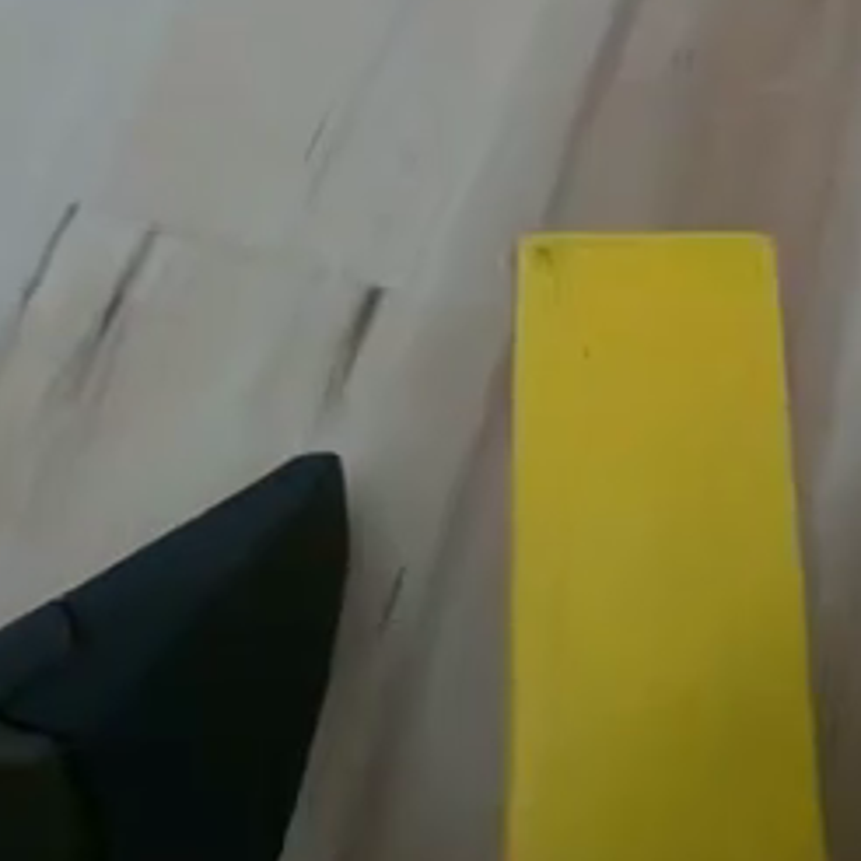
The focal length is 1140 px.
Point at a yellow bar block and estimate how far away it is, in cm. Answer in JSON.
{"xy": [656, 589], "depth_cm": 8.8}
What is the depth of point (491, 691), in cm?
9.1
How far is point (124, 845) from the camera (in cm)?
6.3
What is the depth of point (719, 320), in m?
0.097
